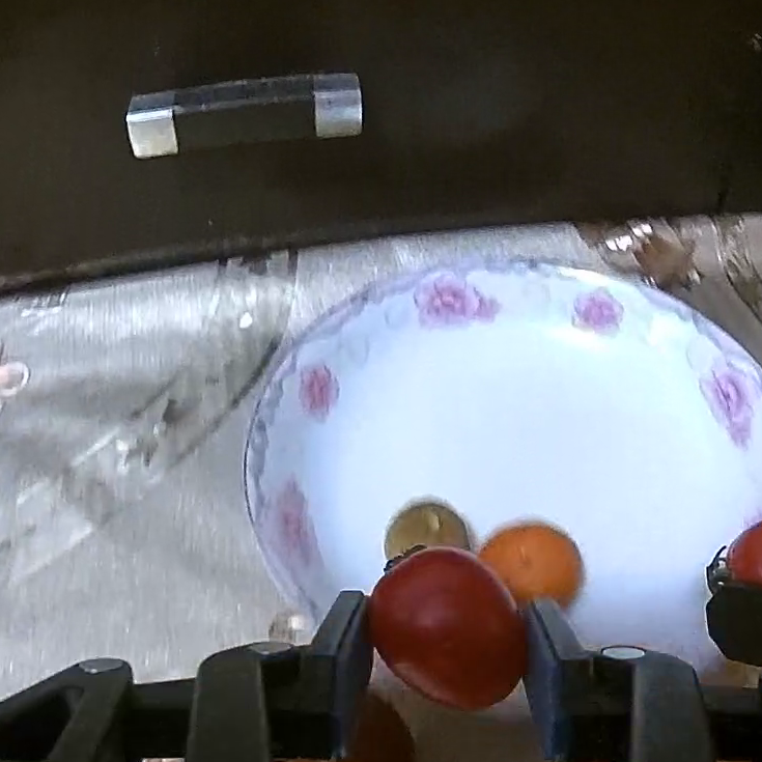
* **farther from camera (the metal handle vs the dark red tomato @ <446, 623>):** The metal handle
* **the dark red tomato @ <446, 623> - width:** 3.3 cm
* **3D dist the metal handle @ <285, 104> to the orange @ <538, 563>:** 18.4 cm
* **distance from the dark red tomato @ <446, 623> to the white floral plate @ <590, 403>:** 15.8 cm
